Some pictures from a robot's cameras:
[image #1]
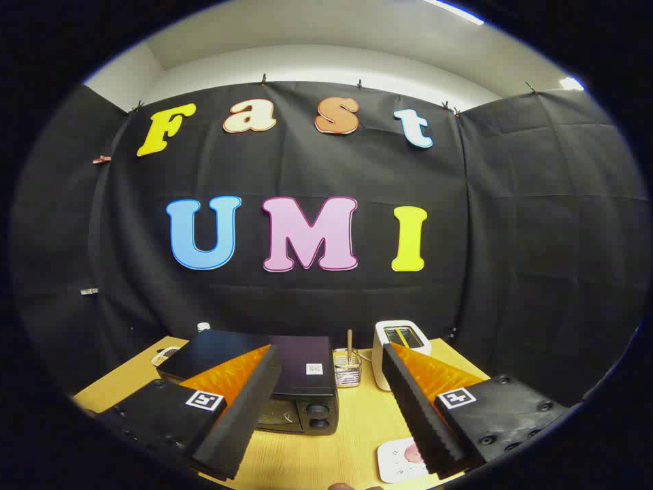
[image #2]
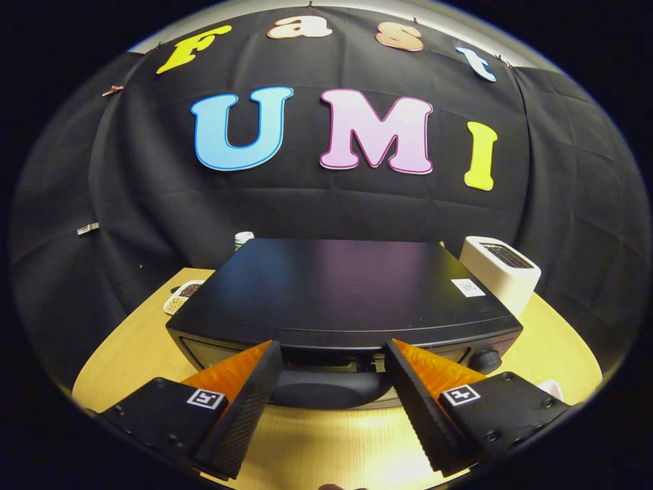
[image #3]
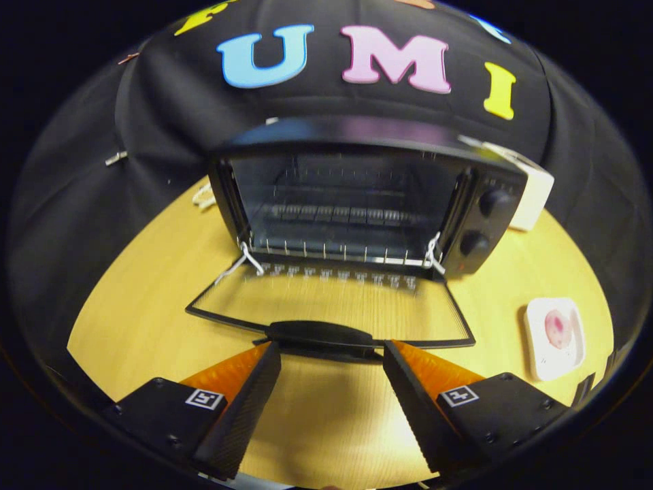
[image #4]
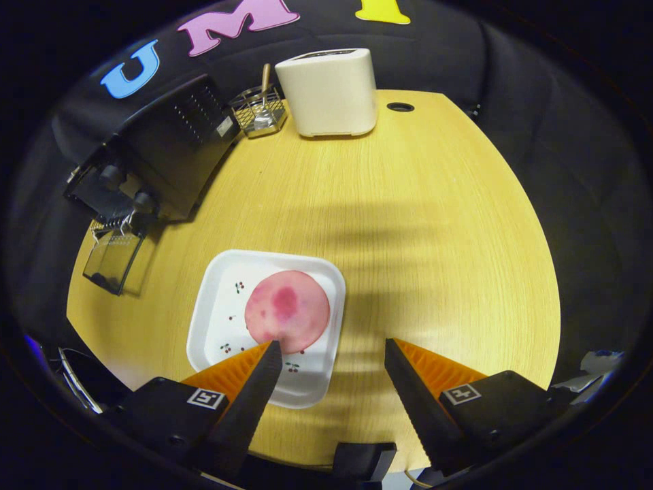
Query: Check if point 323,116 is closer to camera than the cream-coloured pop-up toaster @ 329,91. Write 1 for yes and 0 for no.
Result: 0
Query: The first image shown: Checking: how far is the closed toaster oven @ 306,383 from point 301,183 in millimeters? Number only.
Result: 781
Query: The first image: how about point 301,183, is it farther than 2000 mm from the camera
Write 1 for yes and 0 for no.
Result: 0
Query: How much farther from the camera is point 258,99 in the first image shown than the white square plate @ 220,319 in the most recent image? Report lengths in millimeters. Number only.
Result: 624
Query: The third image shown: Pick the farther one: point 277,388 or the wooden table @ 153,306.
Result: wooden table @ 153,306
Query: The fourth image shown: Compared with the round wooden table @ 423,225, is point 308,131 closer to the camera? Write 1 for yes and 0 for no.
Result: 0
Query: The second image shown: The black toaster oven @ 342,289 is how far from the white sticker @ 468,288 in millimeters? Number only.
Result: 137
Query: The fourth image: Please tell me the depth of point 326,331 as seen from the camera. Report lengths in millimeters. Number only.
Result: 186
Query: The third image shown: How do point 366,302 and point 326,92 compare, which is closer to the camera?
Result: point 366,302
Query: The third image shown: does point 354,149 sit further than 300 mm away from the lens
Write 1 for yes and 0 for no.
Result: 0
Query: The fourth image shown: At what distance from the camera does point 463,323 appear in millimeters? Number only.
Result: 163
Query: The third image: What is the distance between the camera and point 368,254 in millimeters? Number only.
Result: 270
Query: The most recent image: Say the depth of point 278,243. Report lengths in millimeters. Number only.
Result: 243
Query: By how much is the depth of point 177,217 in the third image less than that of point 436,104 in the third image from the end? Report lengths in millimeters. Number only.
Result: 88
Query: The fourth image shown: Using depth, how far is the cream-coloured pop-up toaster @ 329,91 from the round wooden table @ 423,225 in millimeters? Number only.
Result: 230
